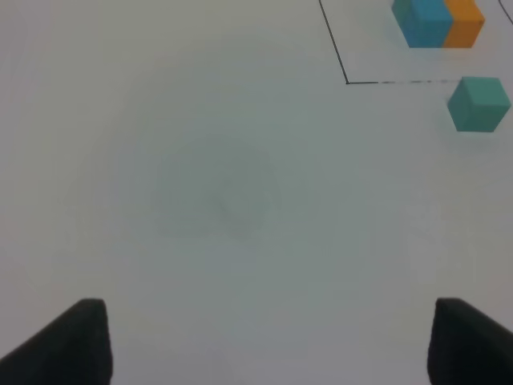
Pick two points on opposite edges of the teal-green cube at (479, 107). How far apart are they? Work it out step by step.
Physical size ≈ 5.3 cm
Edges: (479, 77), (479, 131)
Apparent size = 131 - 77 = 54 px
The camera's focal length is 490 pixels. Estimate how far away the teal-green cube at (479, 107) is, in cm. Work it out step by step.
Depth = focal length * physical size / apparent size = 490 * 5.3 / 54 = 48.1 cm
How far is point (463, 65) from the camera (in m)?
0.543
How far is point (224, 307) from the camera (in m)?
0.359
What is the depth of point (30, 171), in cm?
42.2
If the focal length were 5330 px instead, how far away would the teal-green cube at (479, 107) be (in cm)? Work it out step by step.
Depth = focal length * physical size / apparent size = 5330 * 5.3 / 54 = 523.1 cm
